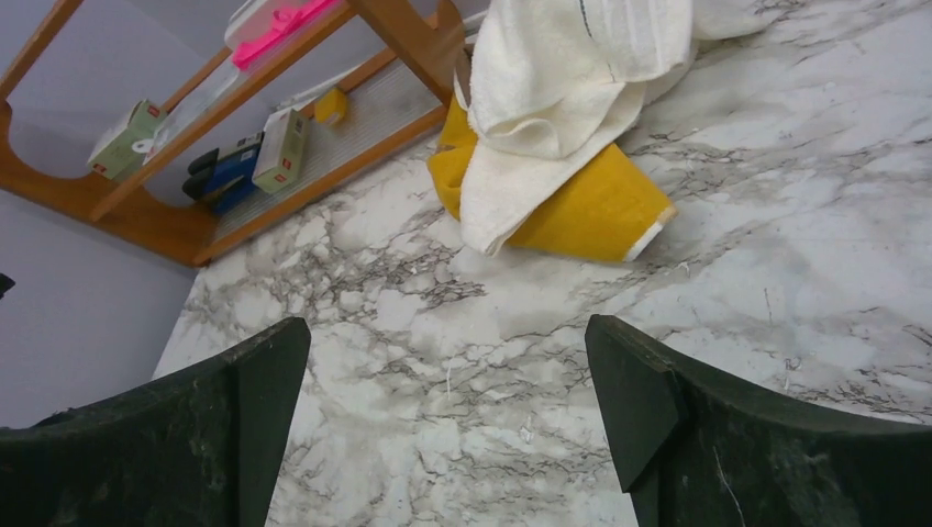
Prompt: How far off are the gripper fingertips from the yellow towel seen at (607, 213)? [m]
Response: 0.198 meters.

